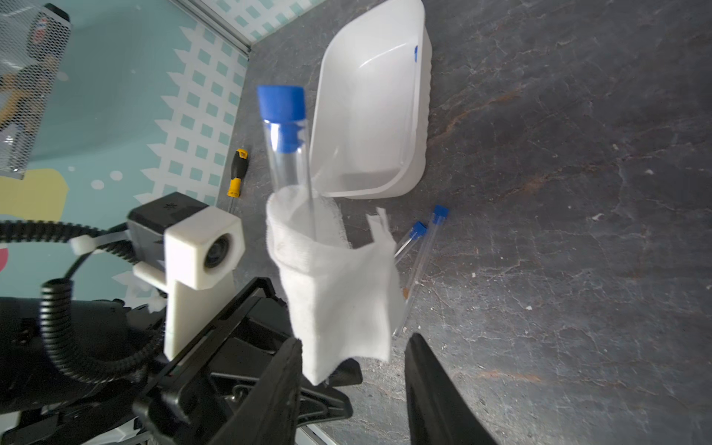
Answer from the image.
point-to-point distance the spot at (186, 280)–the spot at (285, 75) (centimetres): 56
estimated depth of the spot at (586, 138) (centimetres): 23
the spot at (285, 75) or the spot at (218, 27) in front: spot at (285, 75)
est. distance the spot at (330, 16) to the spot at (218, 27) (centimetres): 39
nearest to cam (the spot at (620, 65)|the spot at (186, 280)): spot at (186, 280)
